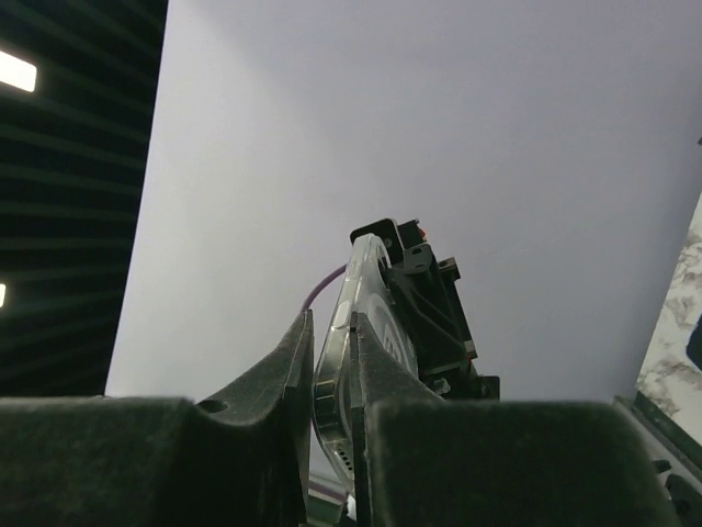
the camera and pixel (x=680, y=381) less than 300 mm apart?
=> No.
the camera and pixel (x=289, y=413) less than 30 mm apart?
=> No.
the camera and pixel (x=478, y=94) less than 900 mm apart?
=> Yes.
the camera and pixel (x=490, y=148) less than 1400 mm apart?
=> Yes.
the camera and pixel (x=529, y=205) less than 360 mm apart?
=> No.
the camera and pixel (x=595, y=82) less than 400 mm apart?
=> No.
